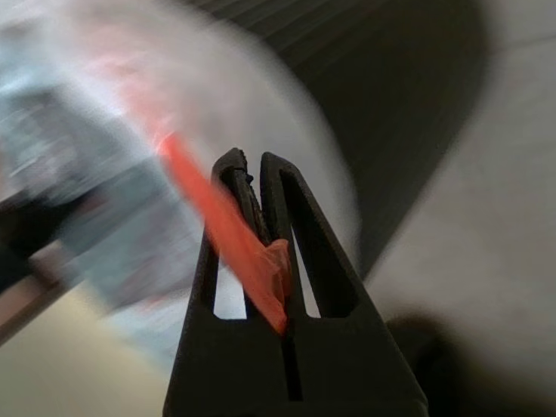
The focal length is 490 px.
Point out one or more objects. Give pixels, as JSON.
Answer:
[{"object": "black ribbed bin", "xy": [384, 49]}, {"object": "orange-red drawstring", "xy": [225, 230]}]

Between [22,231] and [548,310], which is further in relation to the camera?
[548,310]

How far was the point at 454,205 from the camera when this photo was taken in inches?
17.56

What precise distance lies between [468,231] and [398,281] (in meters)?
0.12

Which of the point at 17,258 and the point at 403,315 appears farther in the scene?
the point at 403,315

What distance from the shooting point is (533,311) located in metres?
0.47

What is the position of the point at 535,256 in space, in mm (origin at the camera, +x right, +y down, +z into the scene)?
(213, 40, 438)

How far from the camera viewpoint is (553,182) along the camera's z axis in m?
0.39

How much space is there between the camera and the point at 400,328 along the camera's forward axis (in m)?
0.59

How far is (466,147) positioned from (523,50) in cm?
8.7

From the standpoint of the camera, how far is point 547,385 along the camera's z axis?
520 mm

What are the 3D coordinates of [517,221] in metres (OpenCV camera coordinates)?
(0.194, 0.010, 0.425)

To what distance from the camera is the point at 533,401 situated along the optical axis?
1.785ft

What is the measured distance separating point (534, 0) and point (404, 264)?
0.916 feet

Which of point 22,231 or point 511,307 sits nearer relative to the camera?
point 22,231

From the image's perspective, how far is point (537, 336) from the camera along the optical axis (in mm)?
488

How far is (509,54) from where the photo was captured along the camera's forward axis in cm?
35.3

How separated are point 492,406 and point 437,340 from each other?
9.8cm
